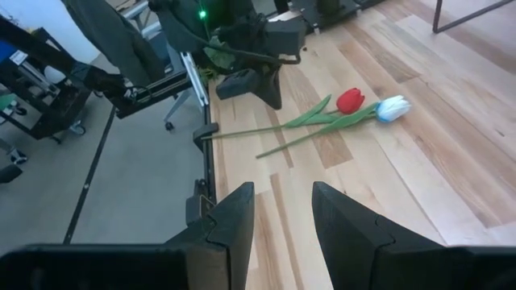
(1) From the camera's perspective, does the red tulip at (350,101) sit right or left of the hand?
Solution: Right
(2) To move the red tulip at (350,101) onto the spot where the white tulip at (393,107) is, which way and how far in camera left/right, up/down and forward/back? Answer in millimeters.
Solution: 50 mm to the right / 17 mm down / 43 mm back
